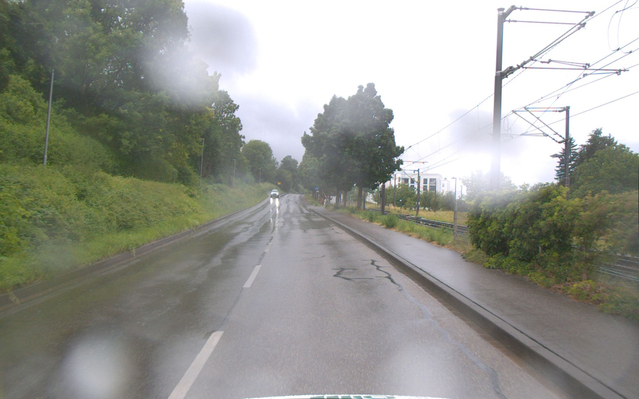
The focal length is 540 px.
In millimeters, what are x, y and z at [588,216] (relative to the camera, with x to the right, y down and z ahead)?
(3966, 291, 8085)

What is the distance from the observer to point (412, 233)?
20827 millimetres

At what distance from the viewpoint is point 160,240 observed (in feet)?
55.4

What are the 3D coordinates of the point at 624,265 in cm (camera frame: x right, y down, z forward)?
(426, 94, 762)

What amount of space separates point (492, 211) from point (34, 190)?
10.0 meters

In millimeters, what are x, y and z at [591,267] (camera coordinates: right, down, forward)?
(4073, 1035, 8204)

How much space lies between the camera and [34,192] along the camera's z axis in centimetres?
1142

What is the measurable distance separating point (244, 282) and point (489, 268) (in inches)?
193

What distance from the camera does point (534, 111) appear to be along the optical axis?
30.5 metres

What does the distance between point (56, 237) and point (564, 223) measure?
1001 cm

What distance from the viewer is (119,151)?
38.9 meters

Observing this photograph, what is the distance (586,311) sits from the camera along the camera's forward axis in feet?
22.1

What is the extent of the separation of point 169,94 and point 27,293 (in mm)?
33870

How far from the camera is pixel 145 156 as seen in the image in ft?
148

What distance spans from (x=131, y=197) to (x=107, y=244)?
19.2 feet

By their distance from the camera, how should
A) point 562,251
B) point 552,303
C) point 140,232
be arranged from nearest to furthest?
1. point 552,303
2. point 562,251
3. point 140,232

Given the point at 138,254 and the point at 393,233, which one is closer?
the point at 138,254

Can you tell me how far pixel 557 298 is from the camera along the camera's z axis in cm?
760

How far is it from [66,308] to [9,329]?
1.87 m

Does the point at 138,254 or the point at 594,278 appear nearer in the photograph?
the point at 594,278

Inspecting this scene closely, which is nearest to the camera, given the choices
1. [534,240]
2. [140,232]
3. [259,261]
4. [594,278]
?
[594,278]

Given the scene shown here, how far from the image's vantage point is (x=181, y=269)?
11333mm

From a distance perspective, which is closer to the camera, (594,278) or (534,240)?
(594,278)
